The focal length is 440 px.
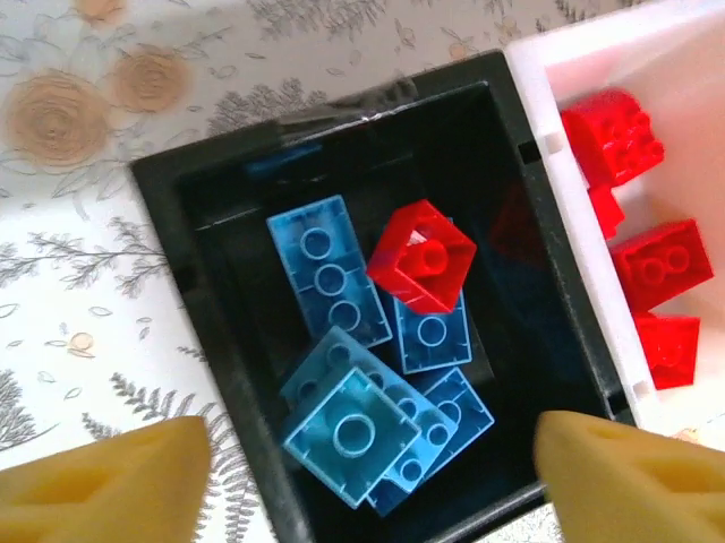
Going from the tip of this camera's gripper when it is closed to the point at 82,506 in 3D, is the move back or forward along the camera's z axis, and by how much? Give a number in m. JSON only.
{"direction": "back", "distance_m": 0.034}

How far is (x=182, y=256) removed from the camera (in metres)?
0.119

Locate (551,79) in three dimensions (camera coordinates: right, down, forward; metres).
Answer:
(0.069, -0.072, 0.163)

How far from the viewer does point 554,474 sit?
0.086 m

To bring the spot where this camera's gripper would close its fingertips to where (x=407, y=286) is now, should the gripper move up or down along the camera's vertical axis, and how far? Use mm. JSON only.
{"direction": "up", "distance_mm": 29}

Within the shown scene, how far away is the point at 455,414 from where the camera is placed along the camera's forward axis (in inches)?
7.53

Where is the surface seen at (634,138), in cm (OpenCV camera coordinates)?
(13.4, -6.7, 21.8)

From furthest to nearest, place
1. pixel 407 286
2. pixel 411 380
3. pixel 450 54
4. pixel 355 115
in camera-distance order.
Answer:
pixel 450 54 → pixel 411 380 → pixel 407 286 → pixel 355 115

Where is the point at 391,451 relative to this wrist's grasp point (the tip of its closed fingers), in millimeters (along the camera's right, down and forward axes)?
(6, 23, 45)

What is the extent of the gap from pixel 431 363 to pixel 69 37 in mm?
207

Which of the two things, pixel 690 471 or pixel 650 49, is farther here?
pixel 650 49

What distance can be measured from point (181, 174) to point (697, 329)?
0.730 ft

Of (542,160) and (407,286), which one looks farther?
(407,286)

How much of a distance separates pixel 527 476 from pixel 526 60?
161 millimetres

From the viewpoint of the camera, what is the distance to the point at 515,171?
14.4 centimetres

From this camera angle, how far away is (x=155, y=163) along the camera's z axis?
0.387 ft

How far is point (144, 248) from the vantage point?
19.0 cm

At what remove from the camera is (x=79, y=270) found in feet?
0.604

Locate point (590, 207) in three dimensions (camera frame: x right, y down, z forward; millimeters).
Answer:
(75, -22, 147)

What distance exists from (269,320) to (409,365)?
0.065 m

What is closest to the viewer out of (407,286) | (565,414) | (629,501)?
(629,501)

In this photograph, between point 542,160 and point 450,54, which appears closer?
point 542,160

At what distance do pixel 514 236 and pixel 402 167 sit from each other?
0.242ft

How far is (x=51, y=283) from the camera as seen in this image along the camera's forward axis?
0.596 ft

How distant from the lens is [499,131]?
14.4cm

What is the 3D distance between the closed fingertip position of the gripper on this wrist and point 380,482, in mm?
100

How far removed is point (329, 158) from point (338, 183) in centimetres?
4.6
